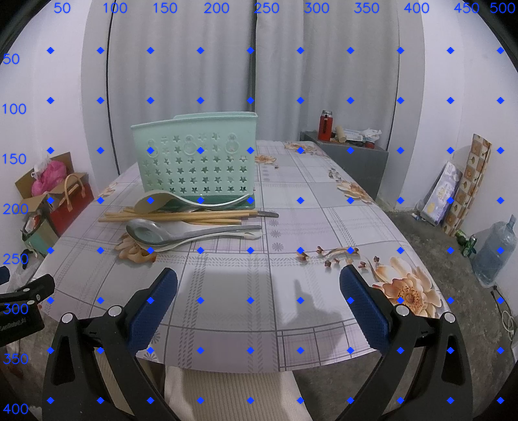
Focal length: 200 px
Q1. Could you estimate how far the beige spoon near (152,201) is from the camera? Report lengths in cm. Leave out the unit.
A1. 26.7

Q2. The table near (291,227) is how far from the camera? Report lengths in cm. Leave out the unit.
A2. 27.9

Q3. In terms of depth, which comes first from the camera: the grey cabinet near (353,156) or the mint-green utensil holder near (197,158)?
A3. mint-green utensil holder

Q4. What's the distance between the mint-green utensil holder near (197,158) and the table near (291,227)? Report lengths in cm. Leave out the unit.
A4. 16.3

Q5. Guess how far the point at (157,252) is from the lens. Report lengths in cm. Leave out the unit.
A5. 22.5

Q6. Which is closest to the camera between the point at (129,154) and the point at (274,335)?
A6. point at (274,335)

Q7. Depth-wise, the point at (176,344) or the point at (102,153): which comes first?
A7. point at (176,344)

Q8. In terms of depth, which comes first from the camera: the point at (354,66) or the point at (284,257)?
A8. point at (284,257)

